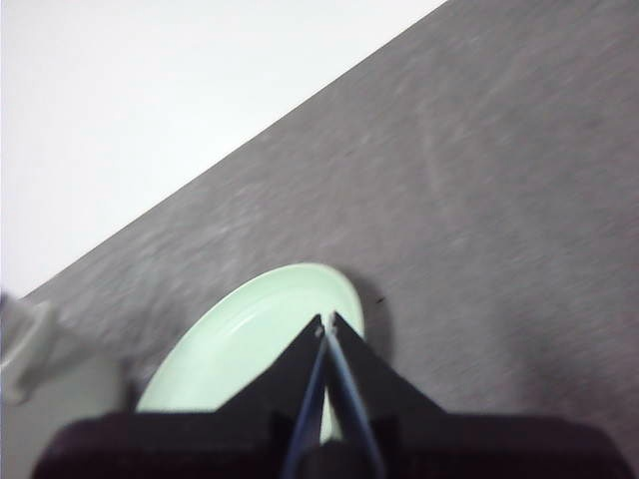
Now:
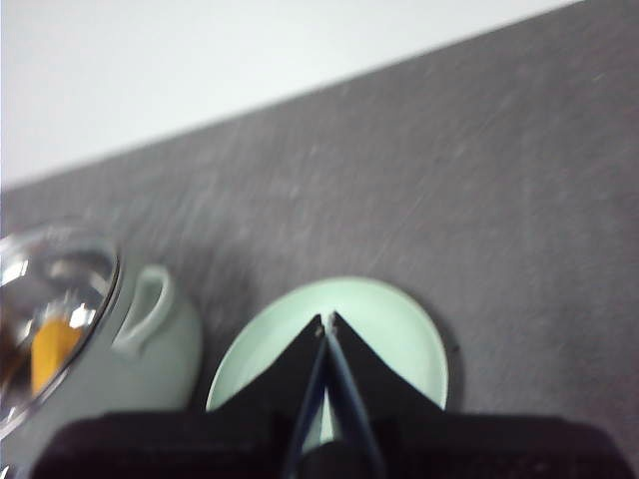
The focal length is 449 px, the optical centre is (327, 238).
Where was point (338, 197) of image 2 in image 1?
[263, 218]
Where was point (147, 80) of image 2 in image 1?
[81, 183]
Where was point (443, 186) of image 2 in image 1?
[354, 171]
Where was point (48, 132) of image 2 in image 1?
[1, 262]
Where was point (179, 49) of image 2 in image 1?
[103, 144]
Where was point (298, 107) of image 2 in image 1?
[226, 166]
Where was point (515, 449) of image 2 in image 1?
on the gripper
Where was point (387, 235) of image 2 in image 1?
[308, 230]
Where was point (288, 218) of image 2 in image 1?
[217, 253]
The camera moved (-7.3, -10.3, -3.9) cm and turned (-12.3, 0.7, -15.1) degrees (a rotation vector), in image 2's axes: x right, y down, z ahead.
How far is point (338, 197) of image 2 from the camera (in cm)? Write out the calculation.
In image 1: (263, 218)
Lens distortion: small
Corrected for the turn = (263, 218) rotated by (12.3, -0.7, 15.1) degrees = (276, 102)
Parallax in y = 102 - 197 = -95 px
Pixels from centre = 102 - 238 = -136 px
Depth = (focal length · move down - pixels from centre · move ahead) / parallax = (449 · (-10.3) - (-136) · (-3.9)) / (-95) = (-4624.7 - 530.4) / (-95) = -5155.1 / (-95) = 54.3 cm
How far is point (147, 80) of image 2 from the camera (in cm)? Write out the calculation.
In image 1: (81, 183)
Lens distortion: small
Corrected for the turn = (81, 183) rotated by (12.3, -0.7, 15.1) degrees = (95, 12)
Parallax in y = 12 - 80 = -68 px
Pixels from centre = 12 - 238 = -226 px
Depth = (focal length · move down - pixels from centre · move ahead) / parallax = (449 · (-10.3) - (-226) · (-3.9)) / (-68) = (-4624.7 - 881.4) / (-68) = -5506.1 / (-68) = 81.0 cm
